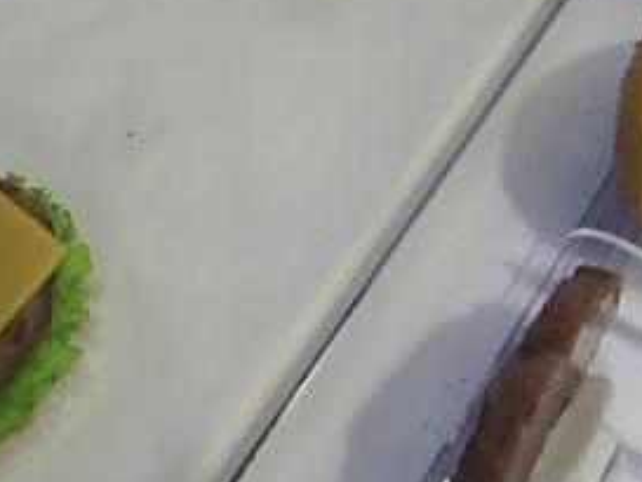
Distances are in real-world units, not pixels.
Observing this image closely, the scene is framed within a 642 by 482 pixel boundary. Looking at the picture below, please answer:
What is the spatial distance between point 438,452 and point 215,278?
10.3 centimetres

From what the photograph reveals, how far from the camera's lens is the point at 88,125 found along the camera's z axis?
0.46 metres

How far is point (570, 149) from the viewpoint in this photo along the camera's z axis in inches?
16.87

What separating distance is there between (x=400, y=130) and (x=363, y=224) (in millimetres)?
42

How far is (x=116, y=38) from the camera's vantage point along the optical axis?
48.1 centimetres

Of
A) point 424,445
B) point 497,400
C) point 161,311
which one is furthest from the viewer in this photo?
point 161,311

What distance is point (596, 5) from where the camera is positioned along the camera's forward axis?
17.78 inches

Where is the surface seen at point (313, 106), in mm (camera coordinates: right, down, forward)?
(-3, -53, 451)

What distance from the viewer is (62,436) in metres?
0.41

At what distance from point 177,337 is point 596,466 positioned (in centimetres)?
16.0

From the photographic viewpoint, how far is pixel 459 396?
0.40 meters

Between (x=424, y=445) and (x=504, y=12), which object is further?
(x=504, y=12)

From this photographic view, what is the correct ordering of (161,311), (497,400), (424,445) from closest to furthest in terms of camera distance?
(497,400)
(424,445)
(161,311)

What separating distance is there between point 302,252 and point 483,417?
14.5 centimetres

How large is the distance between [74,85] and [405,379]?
18.6 cm

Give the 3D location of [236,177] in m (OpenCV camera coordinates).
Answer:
(-0.033, -0.025, 0.444)

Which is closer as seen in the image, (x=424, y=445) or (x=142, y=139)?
(x=424, y=445)

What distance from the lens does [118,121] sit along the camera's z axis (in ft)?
1.52

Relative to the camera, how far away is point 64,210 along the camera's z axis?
42.3 cm

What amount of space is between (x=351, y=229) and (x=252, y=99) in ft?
0.23

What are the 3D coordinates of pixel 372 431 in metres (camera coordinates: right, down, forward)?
(0.018, 0.064, 0.399)

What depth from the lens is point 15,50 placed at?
1.596 ft

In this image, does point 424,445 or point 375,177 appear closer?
point 424,445
